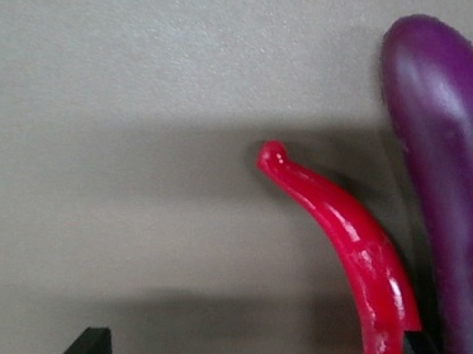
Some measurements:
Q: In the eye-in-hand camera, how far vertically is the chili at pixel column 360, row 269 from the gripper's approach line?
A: up by 2.0 centimeters
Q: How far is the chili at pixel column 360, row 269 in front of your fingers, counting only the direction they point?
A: about 1.3 centimeters
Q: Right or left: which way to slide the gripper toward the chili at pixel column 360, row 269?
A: right
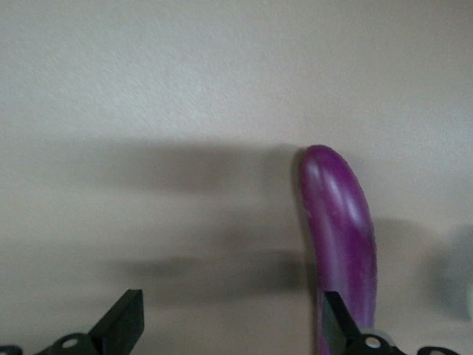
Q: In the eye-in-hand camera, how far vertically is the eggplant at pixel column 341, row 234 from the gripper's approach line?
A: up by 2.9 centimeters
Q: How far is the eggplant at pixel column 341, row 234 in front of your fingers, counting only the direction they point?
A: about 2.0 centimeters
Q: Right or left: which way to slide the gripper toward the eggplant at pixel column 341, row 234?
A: right
